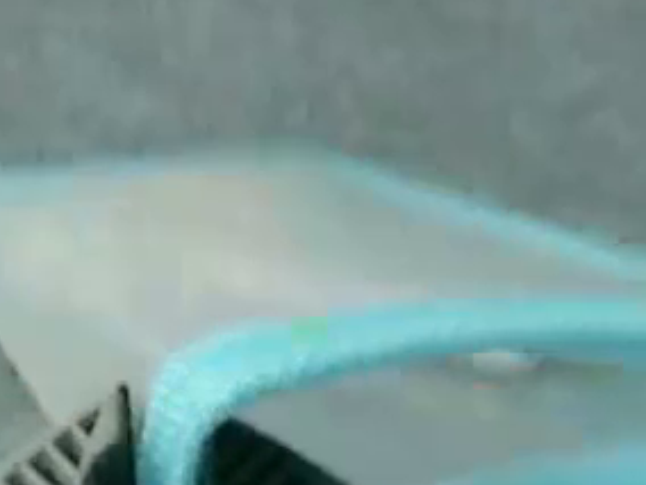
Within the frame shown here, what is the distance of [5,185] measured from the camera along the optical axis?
11.92 inches

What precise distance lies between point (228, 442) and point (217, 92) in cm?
24.9

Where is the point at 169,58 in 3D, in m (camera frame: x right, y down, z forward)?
(-0.055, -0.066, 0.363)

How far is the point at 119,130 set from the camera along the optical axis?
13.04 inches

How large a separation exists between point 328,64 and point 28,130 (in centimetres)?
11.3

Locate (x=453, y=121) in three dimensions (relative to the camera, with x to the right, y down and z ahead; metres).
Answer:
(0.046, -0.042, 0.363)

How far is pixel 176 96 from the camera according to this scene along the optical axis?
34.8 cm

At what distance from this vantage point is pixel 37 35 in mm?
360

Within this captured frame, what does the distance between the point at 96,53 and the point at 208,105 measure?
0.047m

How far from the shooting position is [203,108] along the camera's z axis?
347 millimetres

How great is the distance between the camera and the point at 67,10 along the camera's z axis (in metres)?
0.374

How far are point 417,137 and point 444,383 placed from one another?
0.124 meters

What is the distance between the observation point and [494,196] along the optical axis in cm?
33.9

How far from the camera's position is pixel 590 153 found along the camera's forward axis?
0.362m

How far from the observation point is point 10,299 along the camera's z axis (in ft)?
0.865

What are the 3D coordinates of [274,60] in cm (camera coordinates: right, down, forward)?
(-1.8, -6.6, 37.2)
